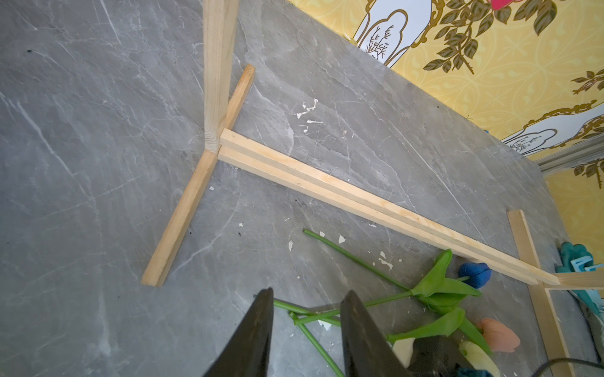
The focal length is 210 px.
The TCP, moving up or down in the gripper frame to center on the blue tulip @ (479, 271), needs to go 15.8 cm down.
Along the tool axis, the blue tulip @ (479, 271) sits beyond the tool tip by 15.5 cm.
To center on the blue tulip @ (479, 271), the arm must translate right.
